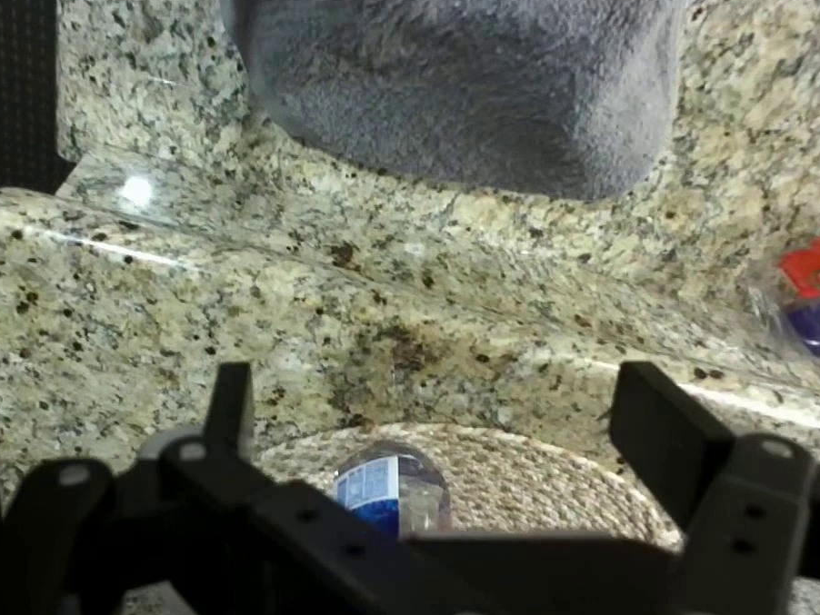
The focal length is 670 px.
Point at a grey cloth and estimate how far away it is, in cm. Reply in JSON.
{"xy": [495, 90], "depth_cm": 29.6}
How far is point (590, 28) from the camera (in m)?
0.251
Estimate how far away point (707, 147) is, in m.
0.406
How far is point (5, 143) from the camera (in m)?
1.207
